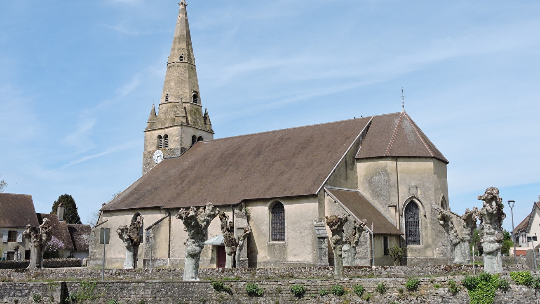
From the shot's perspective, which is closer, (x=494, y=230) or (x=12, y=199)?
(x=494, y=230)

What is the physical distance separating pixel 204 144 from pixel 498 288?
105ft

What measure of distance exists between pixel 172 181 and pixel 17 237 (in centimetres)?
1993

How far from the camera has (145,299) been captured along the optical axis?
20433 millimetres

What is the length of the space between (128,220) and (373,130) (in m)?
19.6

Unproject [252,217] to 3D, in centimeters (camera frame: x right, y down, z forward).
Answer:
(-110, 419, 3259)

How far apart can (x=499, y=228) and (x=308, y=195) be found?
13322mm

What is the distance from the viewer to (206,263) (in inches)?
1317

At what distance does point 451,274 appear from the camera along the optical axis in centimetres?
1803

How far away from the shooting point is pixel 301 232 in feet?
99.6

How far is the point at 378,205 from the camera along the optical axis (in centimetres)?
3269

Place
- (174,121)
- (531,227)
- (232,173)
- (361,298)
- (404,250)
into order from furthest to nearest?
(531,227) → (174,121) → (232,173) → (404,250) → (361,298)

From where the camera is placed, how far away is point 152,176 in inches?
1699

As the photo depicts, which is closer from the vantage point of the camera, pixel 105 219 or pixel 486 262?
pixel 486 262

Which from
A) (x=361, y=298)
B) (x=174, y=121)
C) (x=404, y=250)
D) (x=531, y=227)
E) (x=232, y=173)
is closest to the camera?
(x=361, y=298)

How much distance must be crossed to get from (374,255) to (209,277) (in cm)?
1005

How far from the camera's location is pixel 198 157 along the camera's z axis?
140 feet

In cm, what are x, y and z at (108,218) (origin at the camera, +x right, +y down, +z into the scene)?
(-1284, 531, 4045)

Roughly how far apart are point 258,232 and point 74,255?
2962 cm

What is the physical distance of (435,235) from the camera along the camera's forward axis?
31.0 meters

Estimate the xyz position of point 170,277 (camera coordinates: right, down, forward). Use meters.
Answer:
(-4.70, 5.89, 23.90)

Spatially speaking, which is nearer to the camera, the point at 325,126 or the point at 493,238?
the point at 493,238

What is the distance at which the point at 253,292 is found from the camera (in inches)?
768
